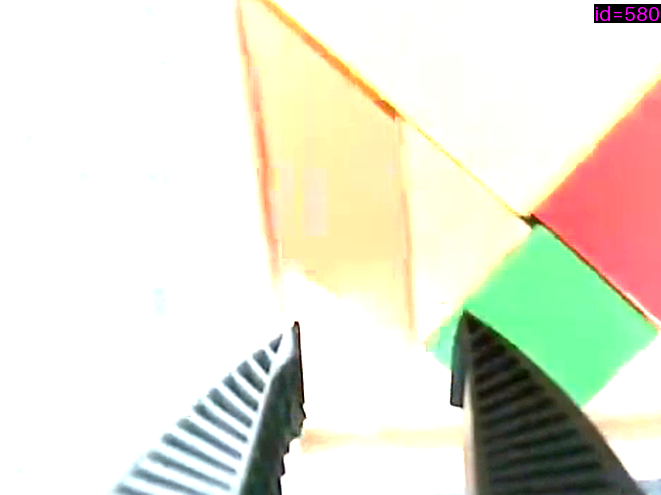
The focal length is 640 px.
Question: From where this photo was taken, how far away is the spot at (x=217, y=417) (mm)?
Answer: 99 millimeters

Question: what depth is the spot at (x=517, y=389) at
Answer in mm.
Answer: 104 millimeters

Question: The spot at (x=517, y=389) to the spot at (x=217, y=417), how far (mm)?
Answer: 49 millimeters

